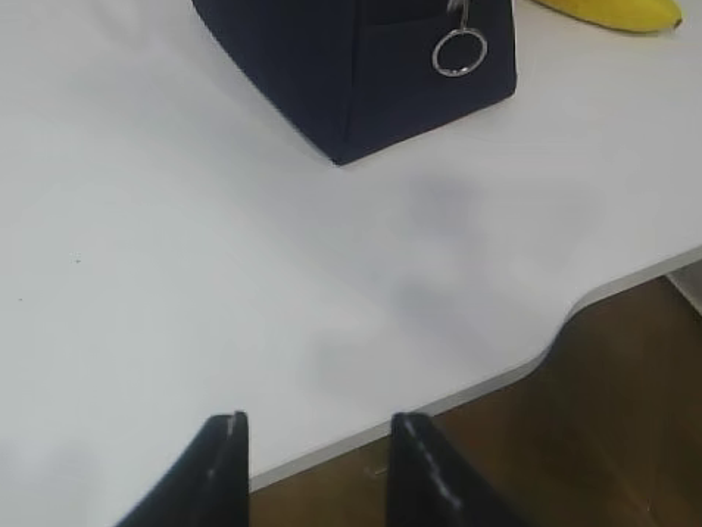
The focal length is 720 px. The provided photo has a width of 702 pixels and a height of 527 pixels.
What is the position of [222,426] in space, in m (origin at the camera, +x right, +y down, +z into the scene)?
(-0.020, 0.025, 0.111)

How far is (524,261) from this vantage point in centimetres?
41.8

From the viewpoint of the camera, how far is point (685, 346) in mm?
1287

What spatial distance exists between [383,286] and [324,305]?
0.035 metres

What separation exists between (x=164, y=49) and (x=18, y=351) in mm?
264

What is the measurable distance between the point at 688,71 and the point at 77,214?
16.39 inches

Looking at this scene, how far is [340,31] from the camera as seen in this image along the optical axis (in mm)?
391

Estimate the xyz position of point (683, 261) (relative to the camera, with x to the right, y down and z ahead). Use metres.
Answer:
(0.189, -0.001, 0.429)

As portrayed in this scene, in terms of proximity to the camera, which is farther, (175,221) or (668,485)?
(668,485)

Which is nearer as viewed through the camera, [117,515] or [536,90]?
[117,515]

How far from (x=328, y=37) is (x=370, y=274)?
0.435 ft

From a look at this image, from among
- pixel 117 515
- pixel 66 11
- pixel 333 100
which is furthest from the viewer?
pixel 66 11

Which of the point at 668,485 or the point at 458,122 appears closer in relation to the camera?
the point at 458,122

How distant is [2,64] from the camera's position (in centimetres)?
53.2

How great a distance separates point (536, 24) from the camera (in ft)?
1.800

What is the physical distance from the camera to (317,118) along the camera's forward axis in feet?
1.467

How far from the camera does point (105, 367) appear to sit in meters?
0.375

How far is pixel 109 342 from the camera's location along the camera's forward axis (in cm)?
38.5

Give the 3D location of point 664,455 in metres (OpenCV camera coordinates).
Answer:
(0.487, 0.300, 1.168)

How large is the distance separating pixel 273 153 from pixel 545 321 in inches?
7.89

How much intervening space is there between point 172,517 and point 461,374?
30.2 centimetres

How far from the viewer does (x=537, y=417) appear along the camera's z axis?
3.945 ft

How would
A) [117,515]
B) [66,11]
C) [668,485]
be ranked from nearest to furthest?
[117,515] < [66,11] < [668,485]
